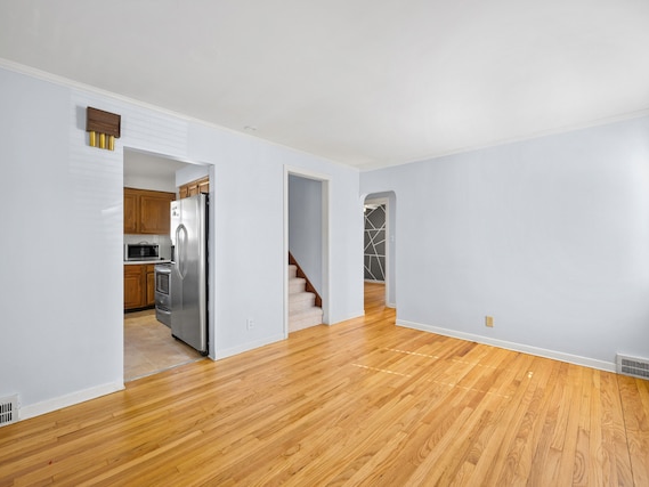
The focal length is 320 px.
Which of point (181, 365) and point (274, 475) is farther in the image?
point (181, 365)

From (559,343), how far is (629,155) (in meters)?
1.97

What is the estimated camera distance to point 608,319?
9.97 feet

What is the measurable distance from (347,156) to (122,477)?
158 inches

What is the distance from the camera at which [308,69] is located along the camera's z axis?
2263 millimetres

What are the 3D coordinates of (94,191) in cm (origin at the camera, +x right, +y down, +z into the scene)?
(-185, -42, 261)

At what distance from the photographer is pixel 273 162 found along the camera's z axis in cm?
396

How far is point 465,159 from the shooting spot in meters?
4.04

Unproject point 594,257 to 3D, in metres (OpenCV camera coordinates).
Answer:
(2.70, 0.14, 3.11)

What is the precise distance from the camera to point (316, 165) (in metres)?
4.54

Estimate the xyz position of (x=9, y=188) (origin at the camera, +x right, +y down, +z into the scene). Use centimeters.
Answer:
(-217, -38, 226)

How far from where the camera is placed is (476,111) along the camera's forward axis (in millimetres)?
2928

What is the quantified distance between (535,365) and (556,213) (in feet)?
5.25

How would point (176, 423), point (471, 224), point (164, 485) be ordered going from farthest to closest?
point (471, 224)
point (176, 423)
point (164, 485)

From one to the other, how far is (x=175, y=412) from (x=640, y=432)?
320 centimetres

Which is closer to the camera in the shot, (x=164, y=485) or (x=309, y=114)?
(x=164, y=485)

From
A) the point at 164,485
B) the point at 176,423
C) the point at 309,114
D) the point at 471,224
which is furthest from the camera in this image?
the point at 471,224

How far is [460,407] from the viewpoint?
2.39 m

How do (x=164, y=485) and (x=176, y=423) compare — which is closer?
(x=164, y=485)

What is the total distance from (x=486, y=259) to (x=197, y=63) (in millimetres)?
3613

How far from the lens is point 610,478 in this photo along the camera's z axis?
1656 millimetres

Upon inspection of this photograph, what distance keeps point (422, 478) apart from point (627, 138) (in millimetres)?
3478

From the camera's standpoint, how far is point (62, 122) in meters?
2.47
